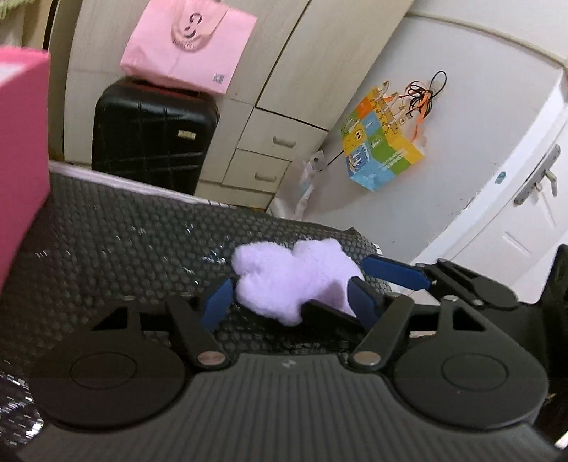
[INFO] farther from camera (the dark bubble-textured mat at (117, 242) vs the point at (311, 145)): the point at (311, 145)
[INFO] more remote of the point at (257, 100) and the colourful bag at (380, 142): the point at (257, 100)
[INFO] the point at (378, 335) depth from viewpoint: 71 mm
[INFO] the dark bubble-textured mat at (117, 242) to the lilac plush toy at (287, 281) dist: 123 mm
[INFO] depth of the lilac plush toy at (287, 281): 165 mm
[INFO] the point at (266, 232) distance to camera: 234 mm
